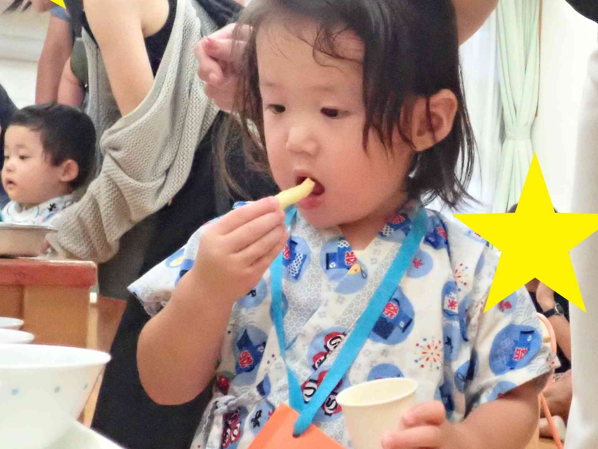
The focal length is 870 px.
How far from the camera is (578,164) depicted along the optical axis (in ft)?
3.29

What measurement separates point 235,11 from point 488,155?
4.82 metres

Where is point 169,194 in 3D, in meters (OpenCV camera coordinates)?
(-0.21, -0.05, 1.40)

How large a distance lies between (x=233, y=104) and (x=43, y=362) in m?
0.65

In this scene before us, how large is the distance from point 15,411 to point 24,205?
174 cm

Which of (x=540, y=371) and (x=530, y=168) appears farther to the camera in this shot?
(x=540, y=371)

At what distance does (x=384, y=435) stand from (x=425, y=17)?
0.49 metres

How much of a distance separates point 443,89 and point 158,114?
1.84ft

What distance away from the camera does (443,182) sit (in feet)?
3.52

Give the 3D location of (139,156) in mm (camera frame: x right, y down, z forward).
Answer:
(-254, -108, 1402)

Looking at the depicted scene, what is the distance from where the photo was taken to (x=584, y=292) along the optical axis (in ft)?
3.29

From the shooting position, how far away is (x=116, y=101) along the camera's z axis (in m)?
1.52

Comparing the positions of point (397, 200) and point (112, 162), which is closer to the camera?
point (397, 200)

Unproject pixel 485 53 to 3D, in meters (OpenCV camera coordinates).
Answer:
(1.29, -1.18, 6.02)

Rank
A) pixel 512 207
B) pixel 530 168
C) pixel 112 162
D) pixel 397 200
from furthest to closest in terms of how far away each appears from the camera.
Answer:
pixel 512 207, pixel 112 162, pixel 397 200, pixel 530 168

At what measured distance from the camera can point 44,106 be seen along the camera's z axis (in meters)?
2.13

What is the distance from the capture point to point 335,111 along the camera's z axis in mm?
932

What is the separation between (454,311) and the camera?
0.96 m

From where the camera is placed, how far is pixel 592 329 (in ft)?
3.24

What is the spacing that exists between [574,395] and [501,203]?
4990 mm

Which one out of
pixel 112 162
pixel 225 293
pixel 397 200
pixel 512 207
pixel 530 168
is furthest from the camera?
pixel 512 207

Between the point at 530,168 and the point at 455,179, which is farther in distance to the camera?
the point at 455,179

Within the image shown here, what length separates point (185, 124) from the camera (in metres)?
1.46
